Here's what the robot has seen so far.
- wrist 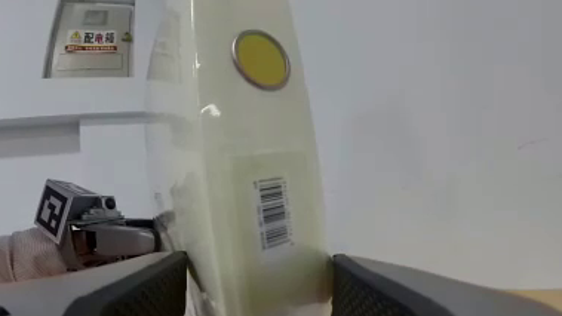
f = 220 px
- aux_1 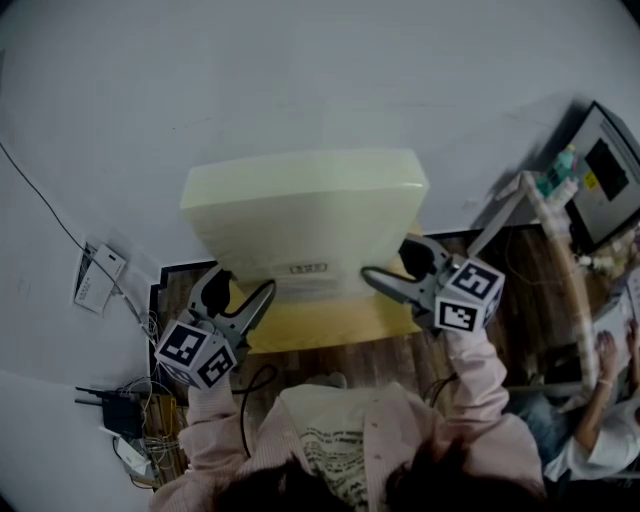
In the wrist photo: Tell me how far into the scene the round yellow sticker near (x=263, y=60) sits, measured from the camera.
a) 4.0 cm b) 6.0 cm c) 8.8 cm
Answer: c
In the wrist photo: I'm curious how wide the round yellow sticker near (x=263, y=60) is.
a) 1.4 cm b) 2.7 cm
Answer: b
